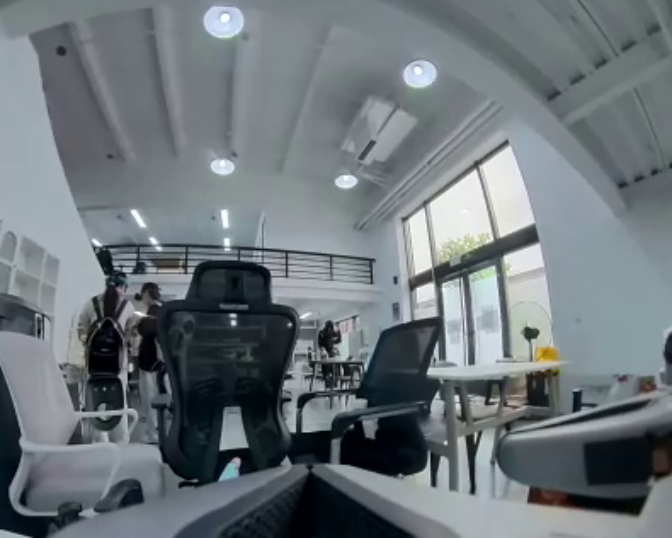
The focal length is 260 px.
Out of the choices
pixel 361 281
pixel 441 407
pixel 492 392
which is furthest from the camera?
pixel 361 281

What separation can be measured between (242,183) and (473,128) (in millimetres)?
4724

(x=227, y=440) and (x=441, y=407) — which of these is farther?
(x=441, y=407)

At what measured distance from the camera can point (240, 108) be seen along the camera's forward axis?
448.4cm

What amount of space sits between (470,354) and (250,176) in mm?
5956

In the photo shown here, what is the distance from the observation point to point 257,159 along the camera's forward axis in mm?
5688

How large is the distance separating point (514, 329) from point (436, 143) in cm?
328.3

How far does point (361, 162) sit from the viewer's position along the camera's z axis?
4.963 metres

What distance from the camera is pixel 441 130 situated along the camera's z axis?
435.2 cm

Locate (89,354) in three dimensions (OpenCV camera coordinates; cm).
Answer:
(-183.8, 53.8, 133.4)

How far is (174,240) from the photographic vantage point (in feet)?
18.086

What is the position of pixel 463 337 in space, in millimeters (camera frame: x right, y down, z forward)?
(2401, 1181, 4503)

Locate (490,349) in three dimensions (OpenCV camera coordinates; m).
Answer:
(2.641, 1.227, 3.930)

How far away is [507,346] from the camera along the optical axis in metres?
3.618

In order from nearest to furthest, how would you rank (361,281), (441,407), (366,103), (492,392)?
(441,407)
(492,392)
(366,103)
(361,281)

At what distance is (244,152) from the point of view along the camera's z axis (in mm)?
5464

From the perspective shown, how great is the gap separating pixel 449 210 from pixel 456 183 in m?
0.546

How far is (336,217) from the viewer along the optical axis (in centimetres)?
647.7

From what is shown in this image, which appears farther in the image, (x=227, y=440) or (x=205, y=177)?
(x=205, y=177)

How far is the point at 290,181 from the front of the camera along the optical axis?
6218 millimetres

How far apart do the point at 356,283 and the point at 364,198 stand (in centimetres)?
218.2

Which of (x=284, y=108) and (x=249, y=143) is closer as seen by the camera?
(x=284, y=108)

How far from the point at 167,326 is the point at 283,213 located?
18.512 feet
